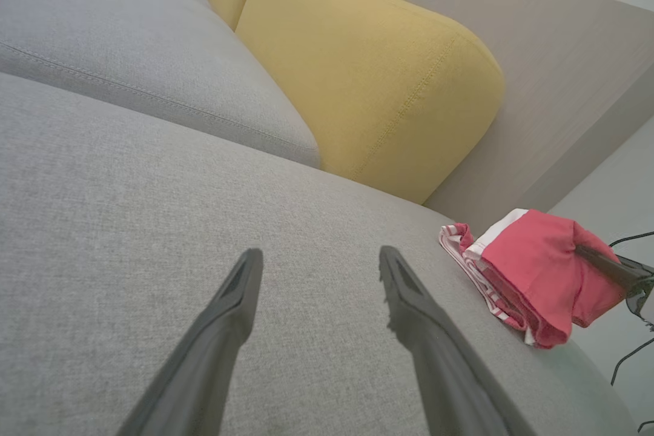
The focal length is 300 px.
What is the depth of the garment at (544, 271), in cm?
33.8
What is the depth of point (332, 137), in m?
0.681
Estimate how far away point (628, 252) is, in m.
0.673
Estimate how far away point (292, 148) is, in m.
0.574
